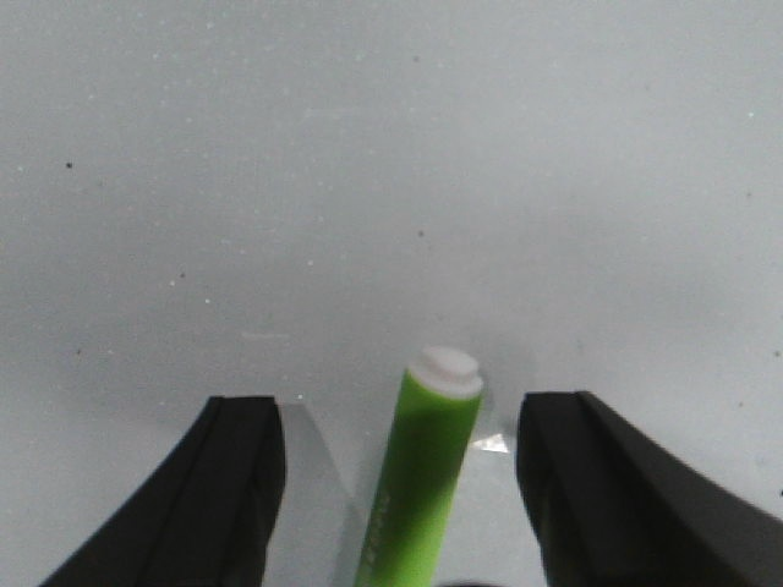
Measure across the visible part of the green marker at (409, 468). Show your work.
True size ≈ 1.5 cm
Edge pixels: (383, 462), (458, 480)
Size in the image = √((458 − 383)² + (480 − 462)²) = 77 px
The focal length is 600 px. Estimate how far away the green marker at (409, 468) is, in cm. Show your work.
Distance from the camera = focal length × true size ÷ size in the image = 600 × 1.5 ÷ 77 = 11.7 cm
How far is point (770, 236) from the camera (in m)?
0.120
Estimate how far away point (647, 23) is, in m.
0.112
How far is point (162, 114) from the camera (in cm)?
11.6
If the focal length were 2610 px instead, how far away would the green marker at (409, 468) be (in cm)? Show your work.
Distance from the camera = focal length × true size ÷ size in the image = 2610 × 1.5 ÷ 77 = 50.8 cm
